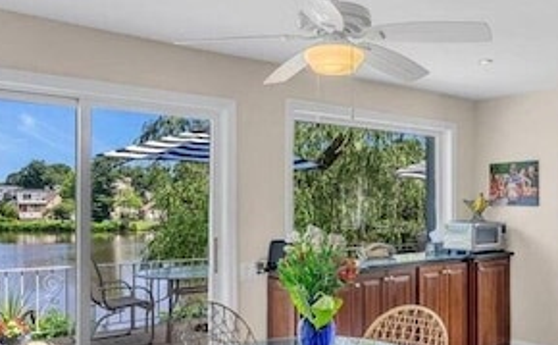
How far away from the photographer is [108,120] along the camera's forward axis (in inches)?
150

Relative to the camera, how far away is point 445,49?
3.86 metres

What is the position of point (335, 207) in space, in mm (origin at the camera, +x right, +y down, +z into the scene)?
(496, 293, 5059)

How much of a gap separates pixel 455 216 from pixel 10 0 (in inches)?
166

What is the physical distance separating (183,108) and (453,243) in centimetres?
281

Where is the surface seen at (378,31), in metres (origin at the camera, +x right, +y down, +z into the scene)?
(0.40, -0.55, 2.33)

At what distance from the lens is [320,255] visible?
256 centimetres

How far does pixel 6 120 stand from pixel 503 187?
4248 millimetres

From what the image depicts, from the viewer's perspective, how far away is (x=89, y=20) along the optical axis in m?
3.51

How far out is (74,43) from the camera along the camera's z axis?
361cm

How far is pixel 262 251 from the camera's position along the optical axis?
433cm

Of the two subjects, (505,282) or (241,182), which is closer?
(241,182)

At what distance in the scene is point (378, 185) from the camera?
5416 mm

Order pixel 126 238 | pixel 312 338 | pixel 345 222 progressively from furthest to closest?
pixel 345 222
pixel 126 238
pixel 312 338

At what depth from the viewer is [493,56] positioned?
4.06 metres

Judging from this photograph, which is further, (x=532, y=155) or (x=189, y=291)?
(x=532, y=155)

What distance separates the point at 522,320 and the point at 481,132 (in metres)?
1.85

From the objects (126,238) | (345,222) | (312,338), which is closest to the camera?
(312,338)

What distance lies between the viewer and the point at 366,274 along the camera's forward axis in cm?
456

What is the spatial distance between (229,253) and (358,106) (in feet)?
5.58

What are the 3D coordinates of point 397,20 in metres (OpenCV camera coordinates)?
(0.67, -0.84, 3.27)

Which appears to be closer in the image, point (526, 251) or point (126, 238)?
point (126, 238)

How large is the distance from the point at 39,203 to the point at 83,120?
21.1 inches
